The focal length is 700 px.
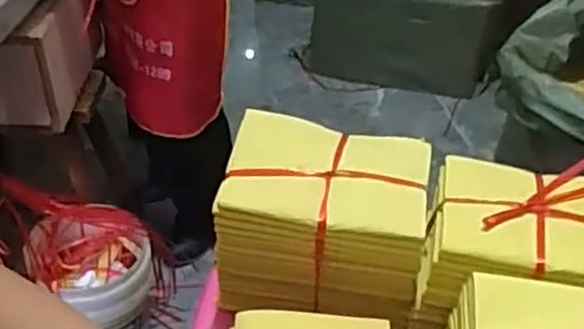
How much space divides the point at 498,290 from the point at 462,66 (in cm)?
171.4

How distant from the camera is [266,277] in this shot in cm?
58.5

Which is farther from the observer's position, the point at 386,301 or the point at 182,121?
the point at 182,121

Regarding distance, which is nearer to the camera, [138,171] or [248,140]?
[248,140]

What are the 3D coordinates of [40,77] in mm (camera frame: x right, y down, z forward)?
(-452, -157, 1235)

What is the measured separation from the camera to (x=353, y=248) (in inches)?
21.47

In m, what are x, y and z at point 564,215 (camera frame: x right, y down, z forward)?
(0.199, 0.039, 0.551)

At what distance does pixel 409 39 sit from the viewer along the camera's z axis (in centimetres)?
214.3

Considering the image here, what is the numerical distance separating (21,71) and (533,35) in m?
1.07

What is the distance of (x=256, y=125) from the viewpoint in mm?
611

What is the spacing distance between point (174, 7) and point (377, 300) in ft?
2.92

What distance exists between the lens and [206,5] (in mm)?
1316

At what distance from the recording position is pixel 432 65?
2161mm

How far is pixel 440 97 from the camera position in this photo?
2.20 meters

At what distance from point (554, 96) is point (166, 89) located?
0.71 meters

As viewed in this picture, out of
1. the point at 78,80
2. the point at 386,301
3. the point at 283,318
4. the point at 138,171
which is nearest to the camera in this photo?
the point at 283,318

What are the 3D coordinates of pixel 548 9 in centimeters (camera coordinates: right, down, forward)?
(53.0, -32.1, 159.1)

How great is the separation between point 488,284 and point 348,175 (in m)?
0.14

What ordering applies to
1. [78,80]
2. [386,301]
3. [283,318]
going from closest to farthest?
[283,318], [386,301], [78,80]

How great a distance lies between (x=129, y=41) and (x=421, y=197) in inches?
36.72

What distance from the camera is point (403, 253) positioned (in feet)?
1.77

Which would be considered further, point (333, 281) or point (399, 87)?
point (399, 87)

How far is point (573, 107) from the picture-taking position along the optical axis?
1311 millimetres
